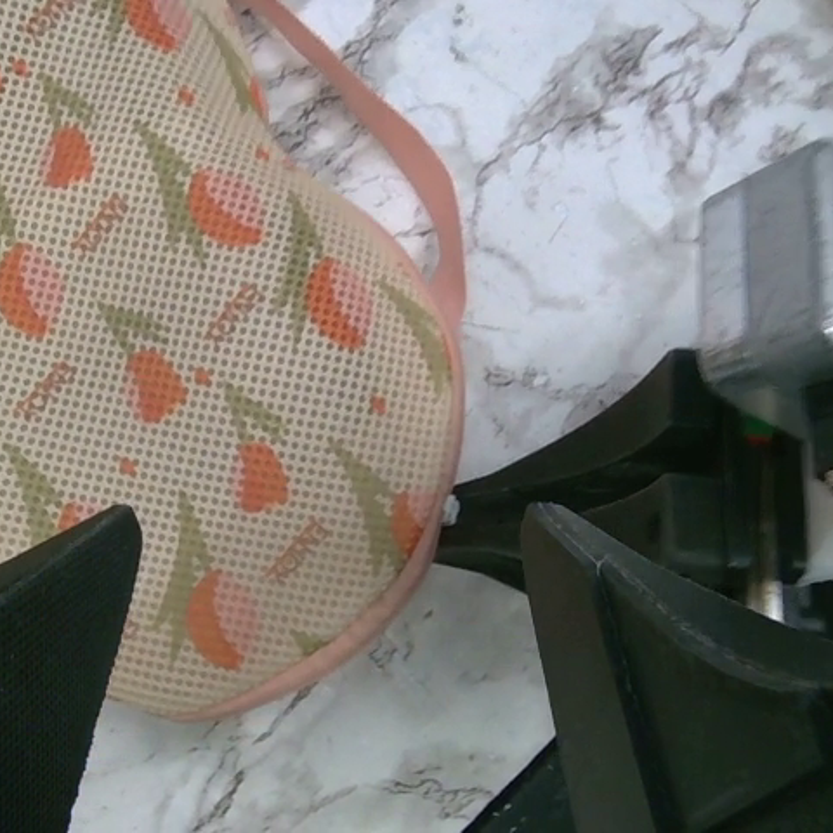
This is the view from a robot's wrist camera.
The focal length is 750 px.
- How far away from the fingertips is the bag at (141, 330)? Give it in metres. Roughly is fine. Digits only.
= 0.12
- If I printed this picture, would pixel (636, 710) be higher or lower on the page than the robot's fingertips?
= lower
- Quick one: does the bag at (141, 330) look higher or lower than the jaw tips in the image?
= higher
